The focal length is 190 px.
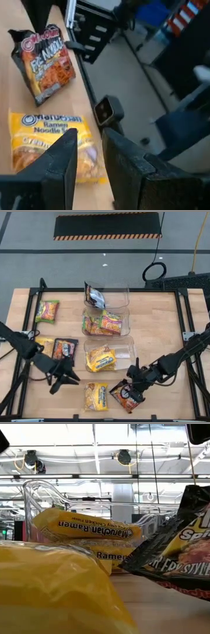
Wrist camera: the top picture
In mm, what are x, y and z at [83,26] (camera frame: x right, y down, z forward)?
(-79, -280, 666)

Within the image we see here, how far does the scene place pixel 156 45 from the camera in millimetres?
3098

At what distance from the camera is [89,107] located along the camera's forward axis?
37.6 centimetres

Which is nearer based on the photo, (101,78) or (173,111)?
(173,111)

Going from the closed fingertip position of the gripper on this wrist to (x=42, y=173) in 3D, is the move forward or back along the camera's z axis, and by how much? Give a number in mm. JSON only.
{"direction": "back", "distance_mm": 53}

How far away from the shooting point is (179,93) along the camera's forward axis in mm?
2328

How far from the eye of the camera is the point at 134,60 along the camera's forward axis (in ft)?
8.275

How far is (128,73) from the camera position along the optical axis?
87.83 inches

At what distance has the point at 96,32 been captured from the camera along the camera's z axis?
697 millimetres

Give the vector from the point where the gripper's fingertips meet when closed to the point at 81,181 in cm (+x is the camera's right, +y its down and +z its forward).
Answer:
(-2.5, 8.7, 15.0)

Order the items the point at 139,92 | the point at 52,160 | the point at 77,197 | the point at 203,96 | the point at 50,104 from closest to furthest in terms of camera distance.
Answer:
the point at 52,160 → the point at 77,197 → the point at 50,104 → the point at 203,96 → the point at 139,92

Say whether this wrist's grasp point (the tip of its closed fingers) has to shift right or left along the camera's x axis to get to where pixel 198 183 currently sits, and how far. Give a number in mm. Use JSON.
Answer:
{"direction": "right", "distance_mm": 26}

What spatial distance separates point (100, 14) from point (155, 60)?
2109 mm

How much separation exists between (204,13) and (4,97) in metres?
2.366

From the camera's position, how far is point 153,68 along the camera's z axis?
2674mm

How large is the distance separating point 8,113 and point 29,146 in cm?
8.0

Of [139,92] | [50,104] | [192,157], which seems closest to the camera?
[50,104]

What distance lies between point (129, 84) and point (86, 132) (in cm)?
187.0

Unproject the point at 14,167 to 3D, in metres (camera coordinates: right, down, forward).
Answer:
(-0.109, 0.075, 0.213)

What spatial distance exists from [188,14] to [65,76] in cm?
307.1

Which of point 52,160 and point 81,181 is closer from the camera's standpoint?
point 52,160

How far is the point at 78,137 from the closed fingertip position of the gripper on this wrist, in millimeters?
172

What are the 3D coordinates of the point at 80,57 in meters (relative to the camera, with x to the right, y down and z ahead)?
(-0.061, -0.117, 0.467)

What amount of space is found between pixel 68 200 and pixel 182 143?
99.7cm

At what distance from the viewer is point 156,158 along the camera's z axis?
0.074 metres

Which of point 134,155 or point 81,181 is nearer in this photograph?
point 134,155

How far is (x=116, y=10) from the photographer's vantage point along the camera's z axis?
70.5 cm
